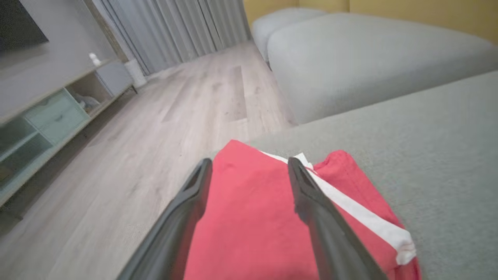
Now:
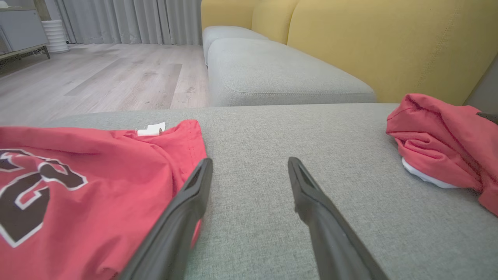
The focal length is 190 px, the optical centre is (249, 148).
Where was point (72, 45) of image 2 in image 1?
[148, 77]
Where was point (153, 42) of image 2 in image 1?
[208, 52]
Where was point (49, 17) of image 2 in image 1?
[127, 59]
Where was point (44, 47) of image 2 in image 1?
[131, 85]
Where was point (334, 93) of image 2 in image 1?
[445, 62]
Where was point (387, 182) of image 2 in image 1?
out of view
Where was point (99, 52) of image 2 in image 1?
[170, 77]
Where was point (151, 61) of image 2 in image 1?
[213, 71]
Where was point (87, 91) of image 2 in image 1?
[176, 115]
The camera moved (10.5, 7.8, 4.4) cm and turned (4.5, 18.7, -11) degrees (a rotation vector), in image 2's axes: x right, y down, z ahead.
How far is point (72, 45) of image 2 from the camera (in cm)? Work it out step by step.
Match in image 1: (148, 77)
Lens distortion: too large to triangulate
Depth ~ 262.3 cm
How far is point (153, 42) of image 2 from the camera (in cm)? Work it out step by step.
Match in image 1: (208, 52)
Lens distortion: small
With the camera's turn undone = (208, 52) rotated by (-4.5, -18.7, 11) degrees = (160, 48)
Shift in x = 160 - 153 = 7 px, too small to triangulate
Depth ~ 302.8 cm
